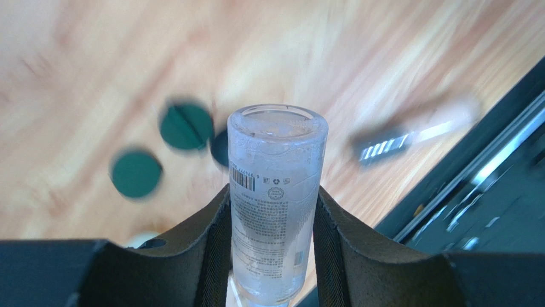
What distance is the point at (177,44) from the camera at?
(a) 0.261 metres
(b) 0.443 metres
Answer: (a)
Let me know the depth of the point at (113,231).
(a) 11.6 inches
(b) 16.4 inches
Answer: (a)
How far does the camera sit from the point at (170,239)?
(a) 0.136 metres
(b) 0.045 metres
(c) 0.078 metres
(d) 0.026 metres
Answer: (c)
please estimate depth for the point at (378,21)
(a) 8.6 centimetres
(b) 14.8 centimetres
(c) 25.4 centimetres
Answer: (c)
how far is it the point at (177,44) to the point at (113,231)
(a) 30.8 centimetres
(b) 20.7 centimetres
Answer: (b)
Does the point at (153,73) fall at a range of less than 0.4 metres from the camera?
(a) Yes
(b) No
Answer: (a)
